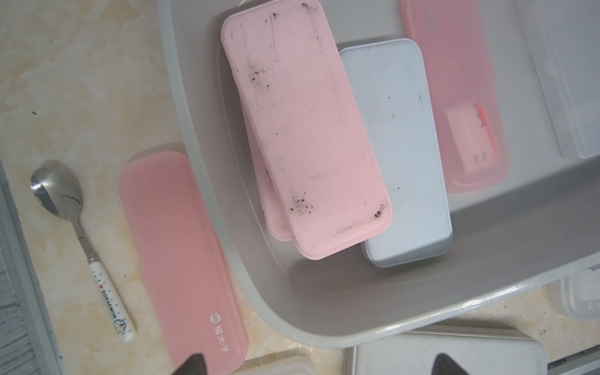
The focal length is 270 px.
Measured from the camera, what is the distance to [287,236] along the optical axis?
0.234 metres

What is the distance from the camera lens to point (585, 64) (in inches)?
10.67

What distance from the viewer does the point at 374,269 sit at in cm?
25.8

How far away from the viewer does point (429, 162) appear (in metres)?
0.245

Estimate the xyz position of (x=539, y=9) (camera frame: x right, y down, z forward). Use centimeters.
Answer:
(24.6, -17.0, 27.7)

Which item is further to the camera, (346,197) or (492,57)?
(492,57)

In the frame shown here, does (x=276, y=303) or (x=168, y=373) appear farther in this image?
(x=168, y=373)

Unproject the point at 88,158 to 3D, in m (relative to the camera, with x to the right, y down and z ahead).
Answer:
(-0.214, -0.026, 0.281)

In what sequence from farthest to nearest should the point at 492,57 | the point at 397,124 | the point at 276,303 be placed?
the point at 492,57 → the point at 397,124 → the point at 276,303

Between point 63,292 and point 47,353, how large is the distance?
79 millimetres

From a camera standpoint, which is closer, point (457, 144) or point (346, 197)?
point (346, 197)

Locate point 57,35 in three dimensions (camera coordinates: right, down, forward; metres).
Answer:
(-0.242, -0.141, 0.287)

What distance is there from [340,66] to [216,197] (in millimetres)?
139

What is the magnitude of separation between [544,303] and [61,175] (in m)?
0.521

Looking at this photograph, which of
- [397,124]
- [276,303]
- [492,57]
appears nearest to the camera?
[276,303]

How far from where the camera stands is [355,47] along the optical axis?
0.245 m

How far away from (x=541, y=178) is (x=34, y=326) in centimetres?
57.7

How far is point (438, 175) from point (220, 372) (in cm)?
27.6

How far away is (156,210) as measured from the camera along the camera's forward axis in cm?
26.4

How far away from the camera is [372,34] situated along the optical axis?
0.908 feet

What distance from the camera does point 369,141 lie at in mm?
218

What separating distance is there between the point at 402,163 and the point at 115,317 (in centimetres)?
31.3

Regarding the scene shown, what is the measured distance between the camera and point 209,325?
0.841ft
